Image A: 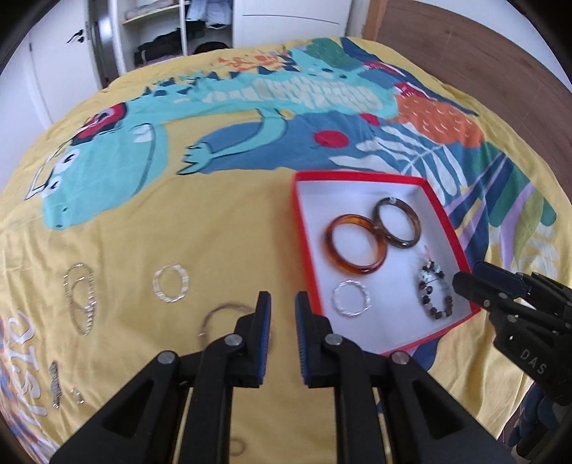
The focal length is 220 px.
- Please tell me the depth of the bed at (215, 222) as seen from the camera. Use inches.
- 9.5 inches
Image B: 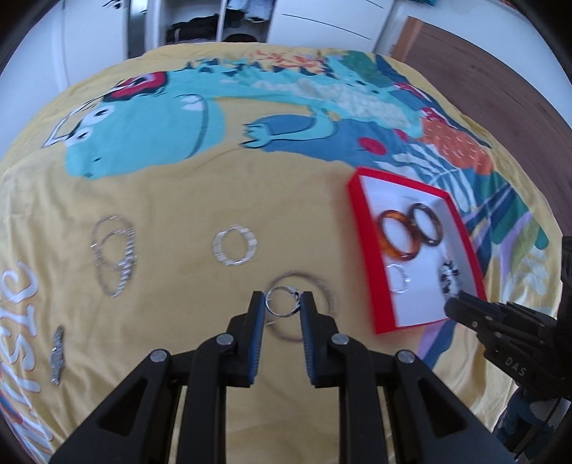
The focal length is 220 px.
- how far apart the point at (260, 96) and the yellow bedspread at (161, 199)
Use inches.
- 12.1 inches
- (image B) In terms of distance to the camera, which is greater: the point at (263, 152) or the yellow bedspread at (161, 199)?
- The point at (263, 152)
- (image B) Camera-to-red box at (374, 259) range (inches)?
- 8.5 inches
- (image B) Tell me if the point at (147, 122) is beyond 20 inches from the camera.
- No
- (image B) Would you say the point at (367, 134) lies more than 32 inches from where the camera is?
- No
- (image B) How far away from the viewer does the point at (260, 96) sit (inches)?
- 14.9 inches
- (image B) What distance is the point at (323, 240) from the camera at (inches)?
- 9.5 inches
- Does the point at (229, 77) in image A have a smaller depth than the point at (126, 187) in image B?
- No
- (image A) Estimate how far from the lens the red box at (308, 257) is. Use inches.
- 7.9 inches
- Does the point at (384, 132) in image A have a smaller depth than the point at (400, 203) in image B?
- No
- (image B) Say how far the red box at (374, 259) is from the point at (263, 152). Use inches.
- 8.1 inches
